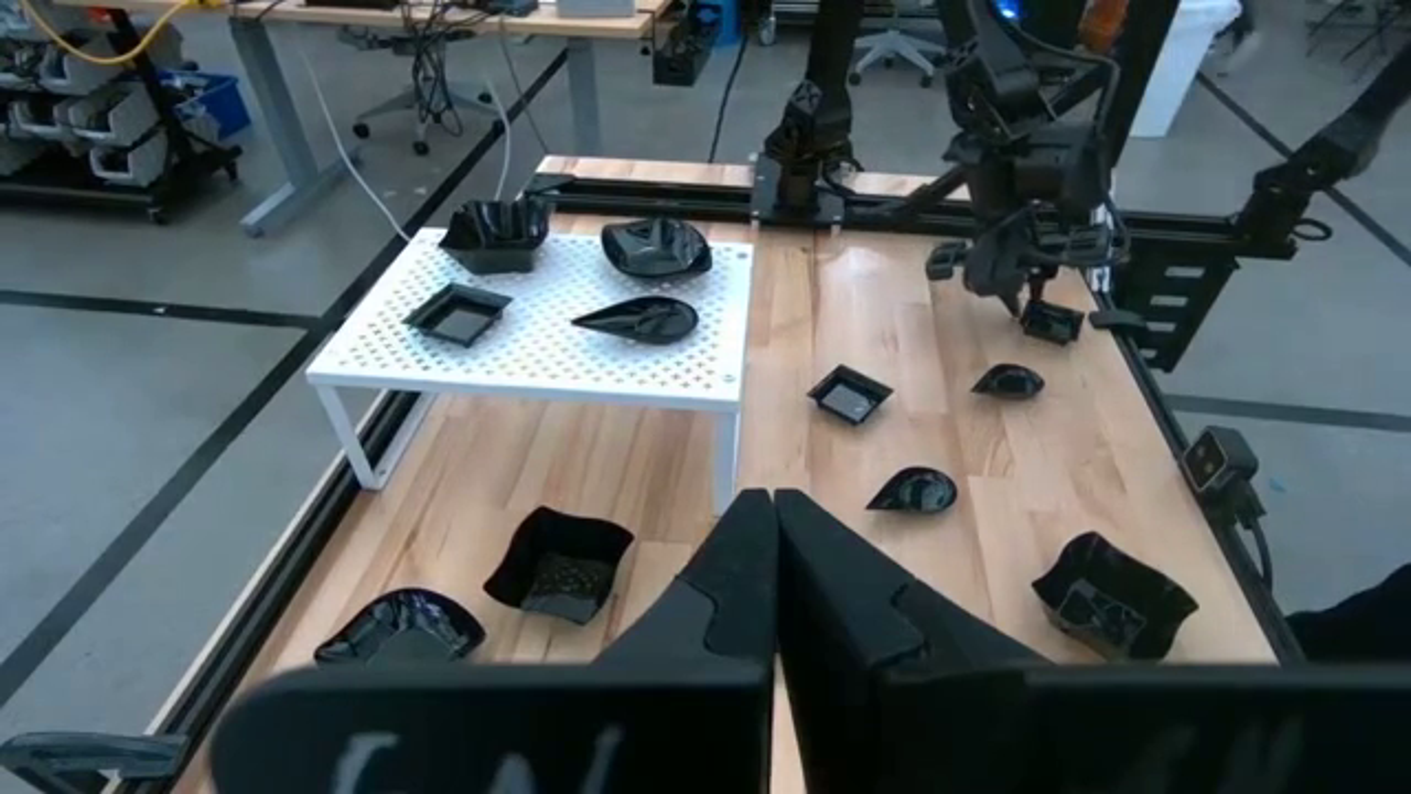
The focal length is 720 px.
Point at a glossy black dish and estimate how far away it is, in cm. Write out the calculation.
Position in the image: (556, 572)
Endpoints: (510, 543), (611, 586)
Span in pixels = √((611 - 510)² + (586 - 543)²) = 110 px
True span ≈ 8.2 cm
Distance from the camera = focal length × true span / span in pixels = 720 × 8.2 / 110 = 53.7 cm
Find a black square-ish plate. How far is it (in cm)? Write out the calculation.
Position in the image: (849, 395)
Endpoints: (822, 381), (873, 407)
Span in pixels = √((873 - 822)² + (407 - 381)²) = 57 px
True span ≈ 5.6 cm
Distance from the camera = focal length × true span / span in pixels = 720 × 5.6 / 57 = 70.7 cm
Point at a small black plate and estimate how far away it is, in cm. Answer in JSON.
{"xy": [464, 309], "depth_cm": 55.4}
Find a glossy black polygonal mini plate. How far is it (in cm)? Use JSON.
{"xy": [1114, 603], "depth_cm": 50.6}
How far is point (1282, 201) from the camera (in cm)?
87.7
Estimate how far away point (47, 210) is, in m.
2.71
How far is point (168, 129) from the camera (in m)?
2.63
